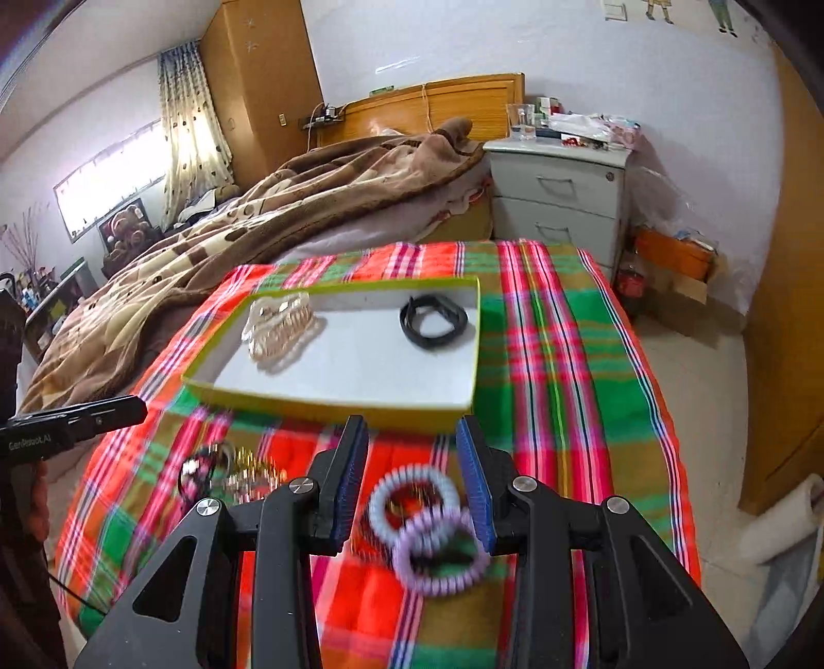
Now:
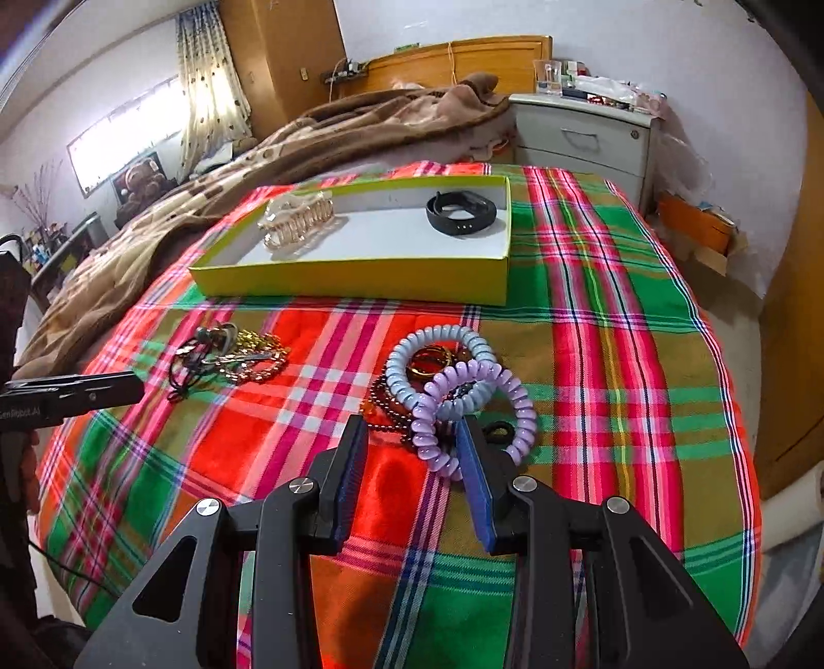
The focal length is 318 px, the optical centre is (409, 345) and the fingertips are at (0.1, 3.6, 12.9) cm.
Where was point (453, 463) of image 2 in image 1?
[426, 584]
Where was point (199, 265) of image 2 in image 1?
[189, 375]
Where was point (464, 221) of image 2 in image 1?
[434, 338]
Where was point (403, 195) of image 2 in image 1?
[378, 297]
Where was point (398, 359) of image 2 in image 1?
[377, 500]
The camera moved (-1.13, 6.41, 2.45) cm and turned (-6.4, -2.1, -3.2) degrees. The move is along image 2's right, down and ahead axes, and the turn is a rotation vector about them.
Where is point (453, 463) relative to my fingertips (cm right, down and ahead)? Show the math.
Same point in image 1: (426, 584)
Lens distortion: too large to triangulate
Estimated depth ≈ 12.0 cm
Right of the camera ≈ 1.7 cm
Down from the camera ≈ 4.7 cm
Offset = (right, down, depth) - fingertips = (1.7, 4.7, 12.0) - (0.1, 3.6, 12.9) = (1.6, 1.1, -0.9) cm
Is that point where the fingertips would close? yes
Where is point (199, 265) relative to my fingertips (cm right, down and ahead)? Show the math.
Same point in image 1: (189, 375)
Lens distortion: too large to triangulate
Estimated depth ≈ 25.4 cm
Right of the camera ≈ -20.6 cm
Down from the camera ≈ -7.8 cm
Offset = (right, down, depth) - fingertips = (-20.6, -7.8, 25.4) - (0.1, 3.6, 12.9) = (-20.7, -11.4, 12.5) cm
Is that point where the fingertips would close? no
